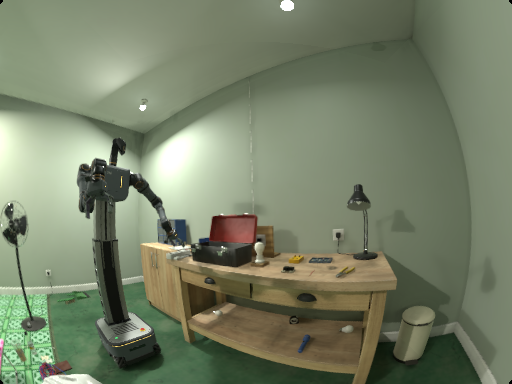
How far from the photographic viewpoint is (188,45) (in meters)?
1.33

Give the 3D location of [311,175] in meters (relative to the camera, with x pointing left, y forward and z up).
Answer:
(-0.435, 1.454, 0.129)

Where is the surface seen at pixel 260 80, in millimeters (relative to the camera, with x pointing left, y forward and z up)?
(-48, 1798, 1186)

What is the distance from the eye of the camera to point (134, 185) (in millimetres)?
1212

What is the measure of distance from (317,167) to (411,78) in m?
1.21

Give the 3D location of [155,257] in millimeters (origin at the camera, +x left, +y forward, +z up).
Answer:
(1015, 1671, -661)

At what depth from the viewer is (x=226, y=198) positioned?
6.087 ft

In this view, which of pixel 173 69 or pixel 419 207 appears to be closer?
pixel 419 207

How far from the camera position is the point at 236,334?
1100 millimetres

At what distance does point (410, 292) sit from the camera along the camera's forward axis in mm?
945

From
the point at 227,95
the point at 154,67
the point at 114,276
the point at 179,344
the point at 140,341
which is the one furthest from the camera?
the point at 227,95

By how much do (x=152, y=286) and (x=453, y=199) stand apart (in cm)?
294.6

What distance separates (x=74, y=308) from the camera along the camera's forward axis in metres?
1.19

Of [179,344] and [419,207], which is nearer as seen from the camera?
[419,207]

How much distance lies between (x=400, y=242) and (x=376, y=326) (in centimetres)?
68.9

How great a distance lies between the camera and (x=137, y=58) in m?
1.32

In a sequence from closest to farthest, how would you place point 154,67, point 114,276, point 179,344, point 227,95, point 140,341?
point 140,341 < point 114,276 < point 179,344 < point 154,67 < point 227,95

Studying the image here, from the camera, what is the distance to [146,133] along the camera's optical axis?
297.5 cm

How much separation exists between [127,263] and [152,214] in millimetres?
1008

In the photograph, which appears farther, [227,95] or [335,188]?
[227,95]

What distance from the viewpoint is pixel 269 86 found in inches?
68.22

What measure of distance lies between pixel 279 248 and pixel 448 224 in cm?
138.4

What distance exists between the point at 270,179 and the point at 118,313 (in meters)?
1.72
